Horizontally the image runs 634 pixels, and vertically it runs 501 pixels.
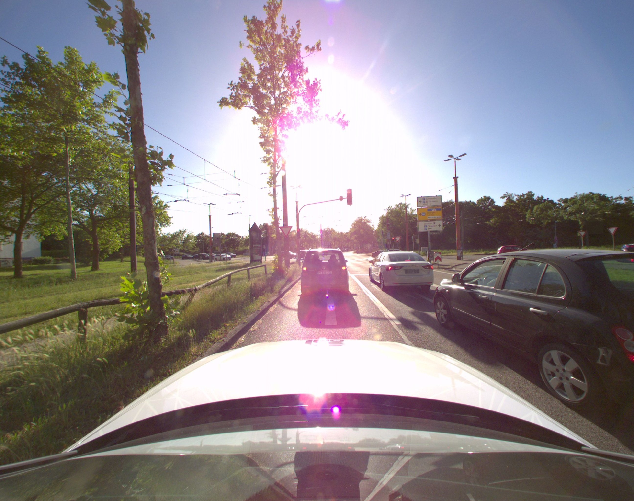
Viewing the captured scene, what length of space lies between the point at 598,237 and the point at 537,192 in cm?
1556

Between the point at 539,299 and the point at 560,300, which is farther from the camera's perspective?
the point at 539,299

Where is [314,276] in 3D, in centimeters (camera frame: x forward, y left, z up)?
(820, 23, -92)

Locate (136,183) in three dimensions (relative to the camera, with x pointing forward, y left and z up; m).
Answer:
(3.69, 2.87, 1.01)

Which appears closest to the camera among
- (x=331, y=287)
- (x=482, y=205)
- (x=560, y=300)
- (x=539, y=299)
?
(x=560, y=300)

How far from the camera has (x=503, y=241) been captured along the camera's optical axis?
6016cm

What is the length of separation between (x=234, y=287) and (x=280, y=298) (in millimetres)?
1621

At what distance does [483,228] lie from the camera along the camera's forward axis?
193 feet

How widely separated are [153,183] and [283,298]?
4.90 metres

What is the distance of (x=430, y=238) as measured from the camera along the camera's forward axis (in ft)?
236

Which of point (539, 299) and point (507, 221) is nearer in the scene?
point (539, 299)

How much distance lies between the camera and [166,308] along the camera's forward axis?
3824mm

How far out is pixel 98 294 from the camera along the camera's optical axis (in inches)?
330

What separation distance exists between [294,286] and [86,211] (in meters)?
30.5

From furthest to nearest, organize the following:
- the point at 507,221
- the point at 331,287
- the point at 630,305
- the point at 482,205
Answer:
1. the point at 482,205
2. the point at 507,221
3. the point at 331,287
4. the point at 630,305

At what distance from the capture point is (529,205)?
57808mm

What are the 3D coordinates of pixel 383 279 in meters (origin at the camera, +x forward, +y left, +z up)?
(8.65, -2.26, -1.10)

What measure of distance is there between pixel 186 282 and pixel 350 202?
37.0 feet

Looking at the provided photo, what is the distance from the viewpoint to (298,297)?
25.8 feet

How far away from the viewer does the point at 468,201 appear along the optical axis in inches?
2492

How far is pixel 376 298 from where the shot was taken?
24.7 feet

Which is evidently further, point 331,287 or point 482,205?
point 482,205

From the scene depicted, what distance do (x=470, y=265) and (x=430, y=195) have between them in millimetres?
20432
